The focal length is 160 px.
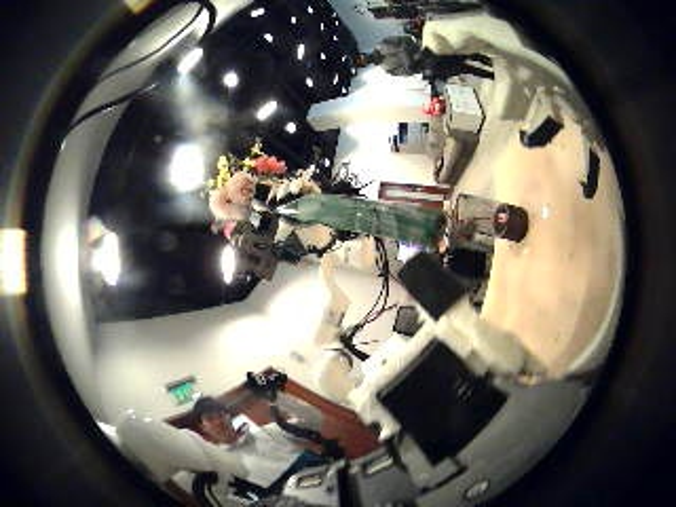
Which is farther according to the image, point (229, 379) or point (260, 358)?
point (260, 358)

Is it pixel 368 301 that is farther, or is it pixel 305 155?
pixel 305 155

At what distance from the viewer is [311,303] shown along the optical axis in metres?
2.616

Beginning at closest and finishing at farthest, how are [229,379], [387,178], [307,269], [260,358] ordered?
[229,379]
[260,358]
[307,269]
[387,178]

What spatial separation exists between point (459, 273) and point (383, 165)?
350.9 cm

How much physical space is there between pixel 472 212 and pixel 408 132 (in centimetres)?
451.0

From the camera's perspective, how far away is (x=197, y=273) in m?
2.208

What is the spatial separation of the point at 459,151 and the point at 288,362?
4186 mm

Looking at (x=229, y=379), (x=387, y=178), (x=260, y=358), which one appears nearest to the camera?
(x=229, y=379)

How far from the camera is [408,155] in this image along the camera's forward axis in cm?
378.9

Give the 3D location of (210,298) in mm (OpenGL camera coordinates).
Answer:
(-2317, -922, -2456)

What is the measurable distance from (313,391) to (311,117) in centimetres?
546.2

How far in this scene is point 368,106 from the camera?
271.3 centimetres

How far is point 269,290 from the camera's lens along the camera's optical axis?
297.0cm

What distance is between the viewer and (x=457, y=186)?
283.1 cm

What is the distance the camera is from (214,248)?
247.5cm

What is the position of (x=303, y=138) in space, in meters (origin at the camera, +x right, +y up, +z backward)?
(-0.931, 3.442, -4.250)

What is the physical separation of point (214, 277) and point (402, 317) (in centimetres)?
325.9

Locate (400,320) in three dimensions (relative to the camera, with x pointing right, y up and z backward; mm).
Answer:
(945, -990, -2043)

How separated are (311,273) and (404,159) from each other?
3.902 metres

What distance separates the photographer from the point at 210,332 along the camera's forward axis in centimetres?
165.1

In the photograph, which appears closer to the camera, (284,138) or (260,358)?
(260,358)

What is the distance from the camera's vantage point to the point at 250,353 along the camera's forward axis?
1.555 meters
